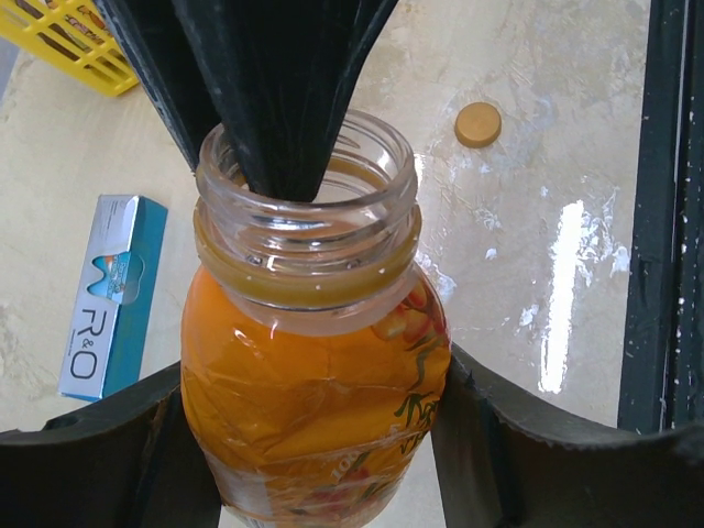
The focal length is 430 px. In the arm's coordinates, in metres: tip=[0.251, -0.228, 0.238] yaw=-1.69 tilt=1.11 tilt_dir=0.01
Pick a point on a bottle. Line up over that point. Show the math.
Bottle: pixel (316, 340)
Spot straight below the gripper: (335, 338)
Gap right in the picture ≈ 0.018 m, ignoring height (the point only appears left of the landing spot because of the viewpoint)
Gap up in the picture ≈ -0.007 m
Picture right, in the arm's axes = (cos(yaw), sin(yaw)) = (cos(-1.69), sin(-1.69)) = (-0.119, -0.993)
Picture up, in the arm's axes = (-sin(yaw), cos(yaw)) = (0.993, -0.119)
Move = gap right × picture right + gap up × picture up = 0.018 × (-0.119, -0.993) + (-0.007) × (0.993, -0.119) = (-0.009, -0.017) m
New position = tip + move = (0.251, -0.228) + (-0.009, -0.017) = (0.242, -0.245) m
Length of the move = √((-0.009)² + (-0.017)²) = 0.019 m
Lined up before the move (within 0.02 m)? 0.019 < 0.02, so yes
